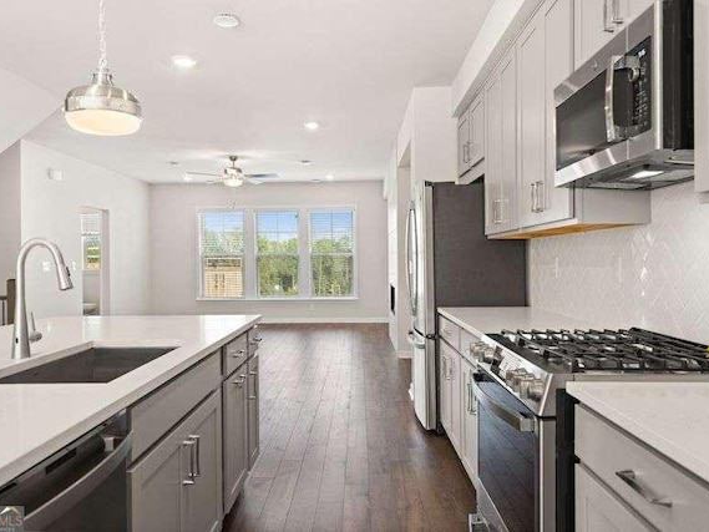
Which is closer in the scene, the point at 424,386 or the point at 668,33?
the point at 668,33

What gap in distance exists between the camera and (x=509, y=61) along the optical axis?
10.2 feet

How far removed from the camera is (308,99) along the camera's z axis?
5.18 metres

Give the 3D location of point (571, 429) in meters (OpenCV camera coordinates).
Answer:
(0.61, 0.46, 1.58)

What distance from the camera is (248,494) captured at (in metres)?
2.90

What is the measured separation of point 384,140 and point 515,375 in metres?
5.51

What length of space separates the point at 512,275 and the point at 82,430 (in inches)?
124

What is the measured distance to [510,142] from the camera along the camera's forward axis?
9.99ft

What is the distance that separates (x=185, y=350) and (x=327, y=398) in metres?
3.06

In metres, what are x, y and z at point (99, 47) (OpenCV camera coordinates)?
(-1.82, -1.55, 3.91)

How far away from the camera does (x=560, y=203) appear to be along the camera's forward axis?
7.76ft

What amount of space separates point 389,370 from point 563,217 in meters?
3.98

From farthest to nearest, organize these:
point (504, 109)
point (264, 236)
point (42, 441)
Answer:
point (264, 236) > point (504, 109) > point (42, 441)

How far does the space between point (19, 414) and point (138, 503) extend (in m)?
0.41

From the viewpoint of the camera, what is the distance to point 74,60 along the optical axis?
4.12 metres

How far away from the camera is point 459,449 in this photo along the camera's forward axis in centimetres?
314

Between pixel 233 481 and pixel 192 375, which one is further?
pixel 233 481

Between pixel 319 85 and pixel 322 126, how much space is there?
1458 mm

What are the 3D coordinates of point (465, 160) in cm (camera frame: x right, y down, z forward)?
(85, -81, 427)

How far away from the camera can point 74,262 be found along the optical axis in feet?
25.5

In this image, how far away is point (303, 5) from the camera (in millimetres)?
3284

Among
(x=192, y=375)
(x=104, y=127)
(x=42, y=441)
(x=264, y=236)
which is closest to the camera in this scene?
(x=42, y=441)

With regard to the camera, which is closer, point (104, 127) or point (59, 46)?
point (104, 127)
